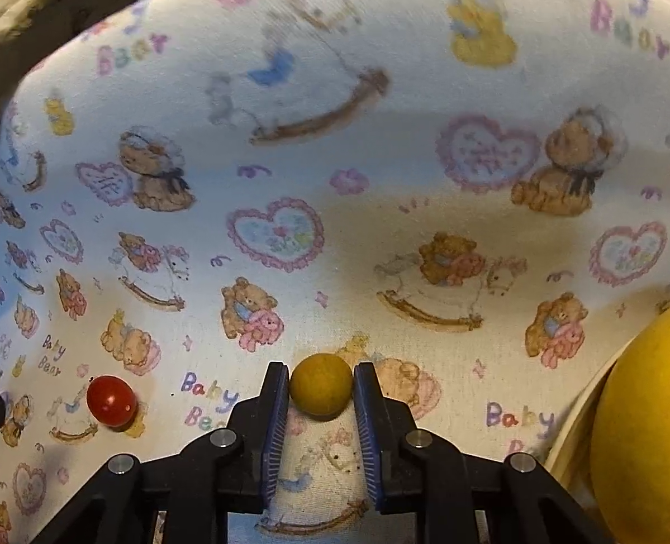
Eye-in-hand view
Looking at this photo, what's the depth of the plate at pixel (x=573, y=438)?
[1] 4.1 cm
[2] 8.2 cm
[3] 5.8 cm
[4] 2.9 cm

[2] 8.2 cm

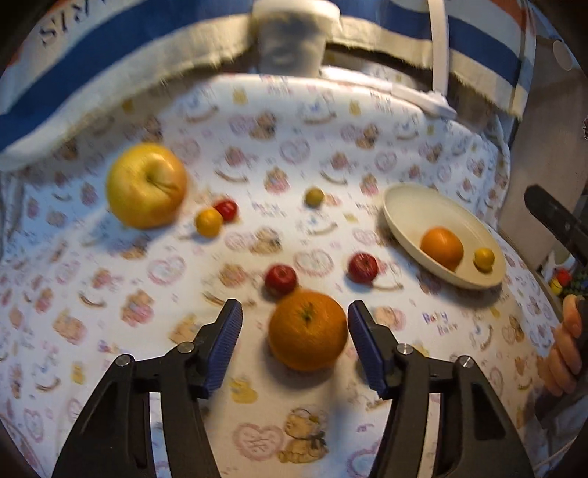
Looking at this photo, what's the depth of the yellow apple at pixel (x=147, y=186)?
[1] 10.6 cm
[2] 17.1 cm

[2] 17.1 cm

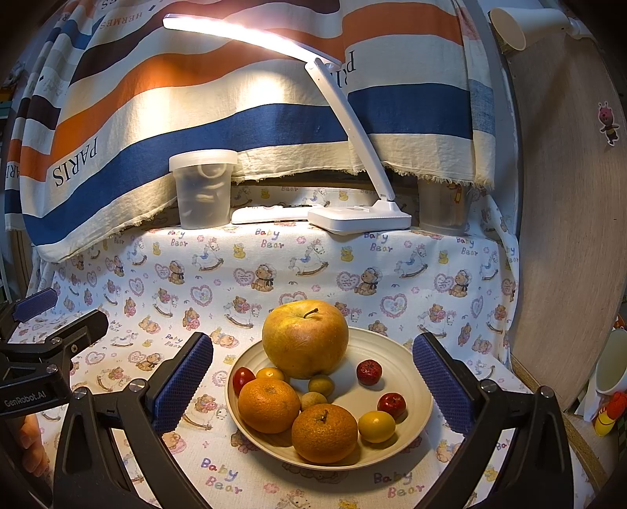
Looking at this photo, what's the depth of the cream plate at pixel (x=406, y=376)?
[1] 34.1 cm
[2] 22.5 cm

[2] 22.5 cm

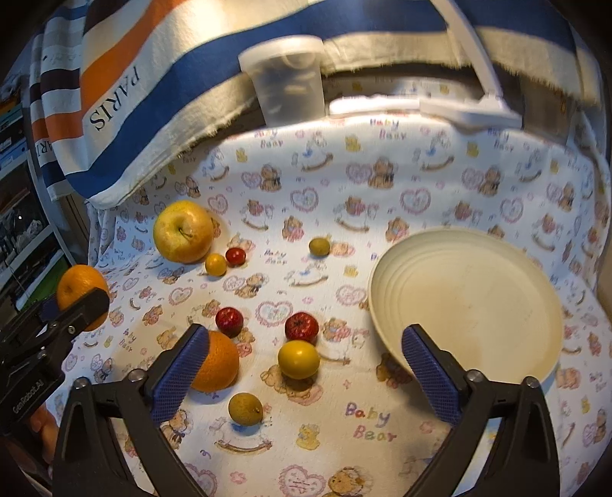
Looking at this photo, what's the depth of the cream plate at pixel (x=467, y=306)?
[1] 37.3 cm
[2] 17.2 cm

[2] 17.2 cm

